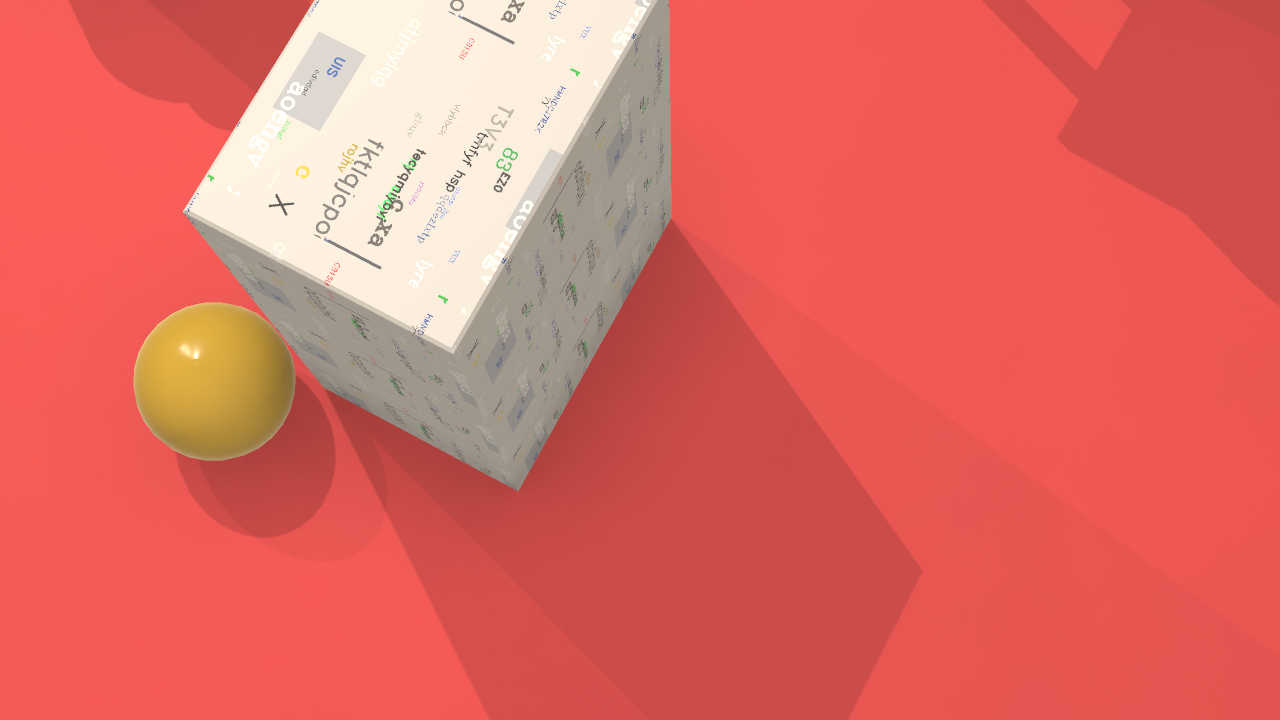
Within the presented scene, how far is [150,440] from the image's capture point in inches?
20.90

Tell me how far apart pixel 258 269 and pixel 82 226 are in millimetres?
169

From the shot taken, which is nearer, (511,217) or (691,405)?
(511,217)

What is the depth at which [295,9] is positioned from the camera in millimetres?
561

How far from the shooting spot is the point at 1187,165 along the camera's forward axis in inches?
21.43

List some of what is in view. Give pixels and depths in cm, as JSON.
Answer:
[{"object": "box", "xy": [451, 205], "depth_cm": 38.0}]

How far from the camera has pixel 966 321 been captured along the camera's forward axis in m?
0.535

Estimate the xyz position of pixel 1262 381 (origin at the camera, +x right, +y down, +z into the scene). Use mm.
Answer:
(174, 6, 529)

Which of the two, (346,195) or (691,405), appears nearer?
(346,195)

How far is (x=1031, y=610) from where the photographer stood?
515 mm

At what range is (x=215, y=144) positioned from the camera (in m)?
0.552

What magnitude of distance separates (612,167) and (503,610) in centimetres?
14.5

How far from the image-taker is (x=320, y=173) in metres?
0.382

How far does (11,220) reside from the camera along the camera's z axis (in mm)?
547

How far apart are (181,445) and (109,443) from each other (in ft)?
0.134

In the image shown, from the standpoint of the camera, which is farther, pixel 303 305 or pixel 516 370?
pixel 516 370

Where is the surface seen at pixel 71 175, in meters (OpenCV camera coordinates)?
(-0.165, -0.054, 0.550)

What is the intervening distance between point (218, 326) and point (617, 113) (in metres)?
0.146
